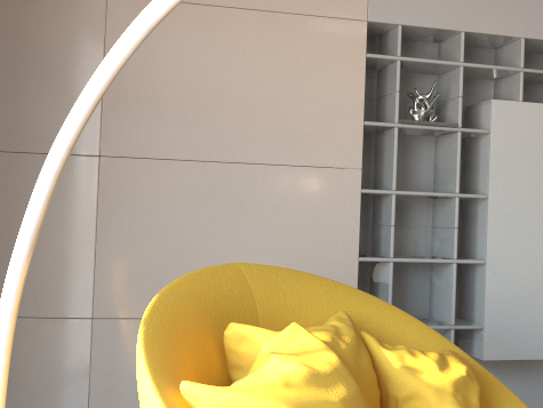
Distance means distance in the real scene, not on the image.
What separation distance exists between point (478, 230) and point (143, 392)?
273 centimetres

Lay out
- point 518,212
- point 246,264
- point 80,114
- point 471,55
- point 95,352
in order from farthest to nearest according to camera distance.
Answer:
point 471,55, point 518,212, point 95,352, point 246,264, point 80,114

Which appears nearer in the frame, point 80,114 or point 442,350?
point 80,114

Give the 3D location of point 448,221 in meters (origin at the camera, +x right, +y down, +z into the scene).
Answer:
(0.86, 0.08, 4.88)

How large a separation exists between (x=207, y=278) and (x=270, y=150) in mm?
1564

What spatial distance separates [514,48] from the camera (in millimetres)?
4940

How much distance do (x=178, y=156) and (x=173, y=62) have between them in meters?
0.41

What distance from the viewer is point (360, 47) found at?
4.72 m

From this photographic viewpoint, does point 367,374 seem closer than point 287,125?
Yes

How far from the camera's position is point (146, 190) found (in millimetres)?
4559

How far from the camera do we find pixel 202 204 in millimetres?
4596

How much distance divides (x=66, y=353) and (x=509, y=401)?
1991 millimetres

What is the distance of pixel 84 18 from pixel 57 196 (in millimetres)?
768

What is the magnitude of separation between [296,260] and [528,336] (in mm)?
1224

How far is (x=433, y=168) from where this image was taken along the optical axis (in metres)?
5.15

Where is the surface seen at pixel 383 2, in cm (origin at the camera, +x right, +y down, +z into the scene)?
(53, -95, 474)

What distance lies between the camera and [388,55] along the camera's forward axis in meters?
4.74

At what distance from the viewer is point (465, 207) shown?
16.8ft

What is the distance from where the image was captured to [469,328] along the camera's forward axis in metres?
4.80

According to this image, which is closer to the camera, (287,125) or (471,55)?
(287,125)

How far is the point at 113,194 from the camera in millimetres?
4534

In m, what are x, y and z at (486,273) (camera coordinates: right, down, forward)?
(1.04, 0.34, 4.82)

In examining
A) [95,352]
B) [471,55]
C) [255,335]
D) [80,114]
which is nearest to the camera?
[80,114]
